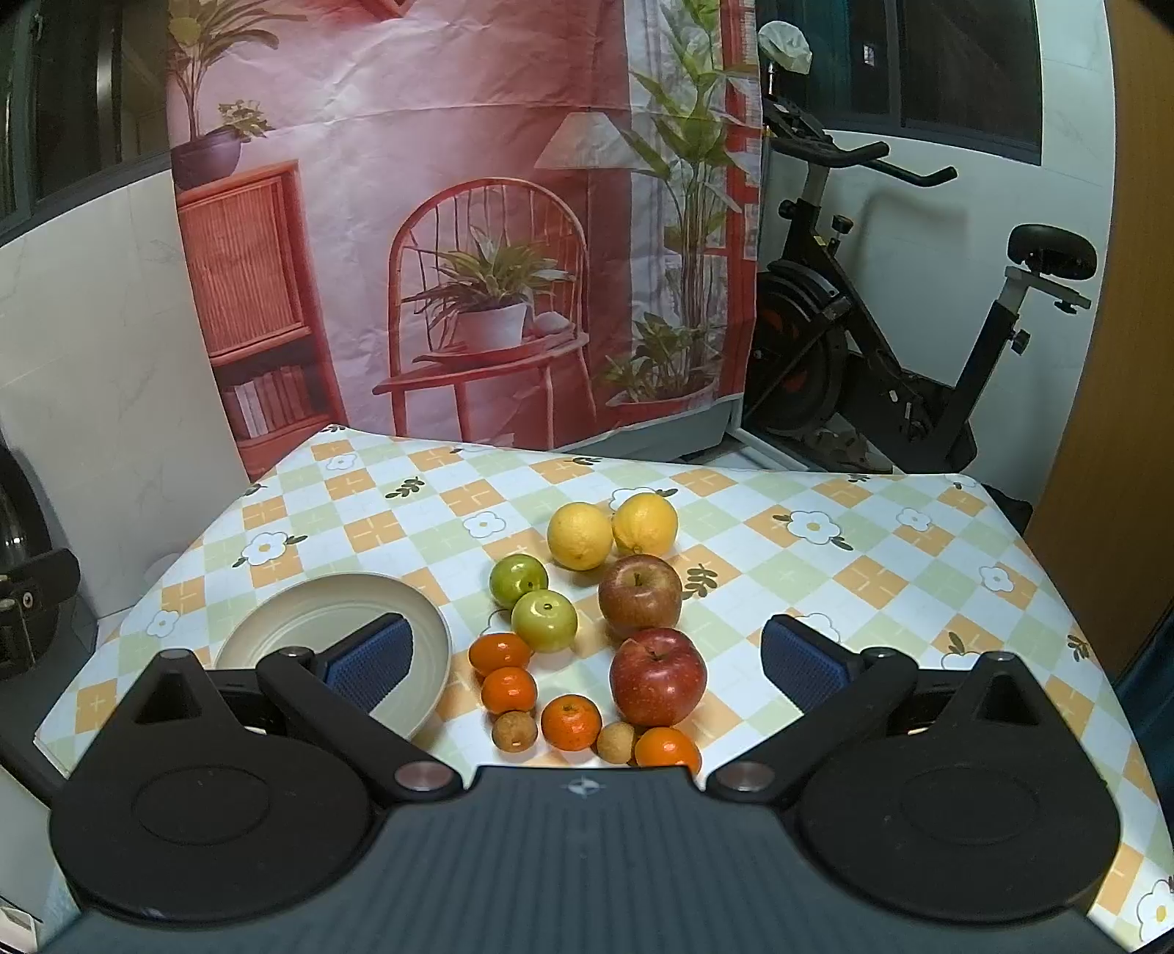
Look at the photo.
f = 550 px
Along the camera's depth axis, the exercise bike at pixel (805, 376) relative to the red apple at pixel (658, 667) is farther.
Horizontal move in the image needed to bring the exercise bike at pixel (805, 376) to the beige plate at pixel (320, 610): left.
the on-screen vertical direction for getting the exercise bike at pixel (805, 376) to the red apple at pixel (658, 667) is down
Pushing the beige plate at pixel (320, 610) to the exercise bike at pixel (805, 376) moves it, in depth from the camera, farther
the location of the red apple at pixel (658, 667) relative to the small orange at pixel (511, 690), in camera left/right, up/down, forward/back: 4 in to the right, 1 in up and 1 in back
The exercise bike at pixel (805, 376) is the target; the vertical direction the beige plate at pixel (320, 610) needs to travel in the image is up.
